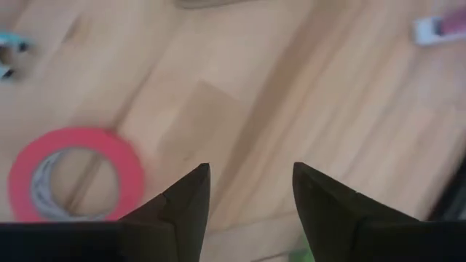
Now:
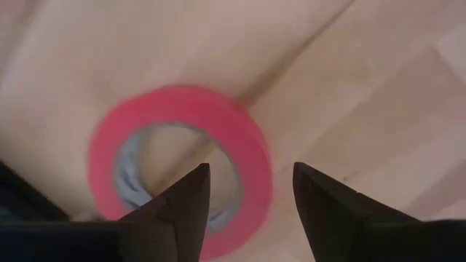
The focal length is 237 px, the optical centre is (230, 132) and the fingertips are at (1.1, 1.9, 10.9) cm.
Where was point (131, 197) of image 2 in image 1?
[46, 211]
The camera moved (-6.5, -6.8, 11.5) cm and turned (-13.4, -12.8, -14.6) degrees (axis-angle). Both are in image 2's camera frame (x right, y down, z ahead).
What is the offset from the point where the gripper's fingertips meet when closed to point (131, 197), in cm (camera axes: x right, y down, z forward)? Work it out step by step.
In image 1: (46, 211)
Lens distortion: small
Corrected for the turn = (46, 211) rotated by (13.4, 12.8, 14.6) degrees = (117, 112)
Parallax in y = 112 - 197 = -85 px
Pixels from centre = 112 - 132 = -20 px
Depth = (focal length * move down - pixels from centre * move ahead) / parallax = (237 * (-6.8) - (-20) * 11.5) / (-85) = (-1611.6 - (-230)) / (-85) = -1381.6 / (-85) = 16.3 cm
Right of the camera = (x - centre x) * depth / focal length = (131 - 230) * 16.3 / 237 = -6.8 cm
Down from the camera = (y - centre y) * depth / focal length = (197 - 132) * 16.3 / 237 = 4.5 cm
From the fingertips = (right, down, depth) - fingertips = (-6.8, 4.5, 16.3) - (1.1, 1.9, 10.9) = (-7.9, 2.6, 5.4) cm
Between the fingers? no
